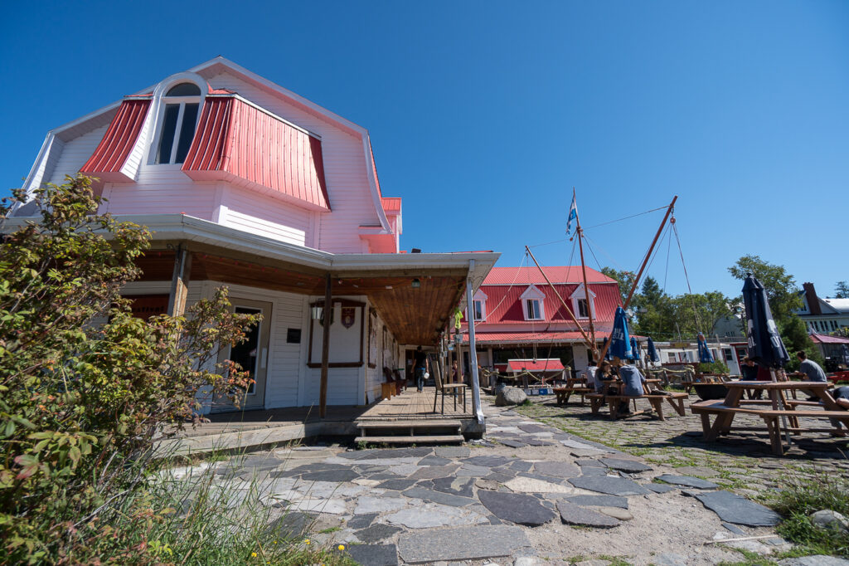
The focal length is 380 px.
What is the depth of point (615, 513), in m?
3.215
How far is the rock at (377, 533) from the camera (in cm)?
289.8
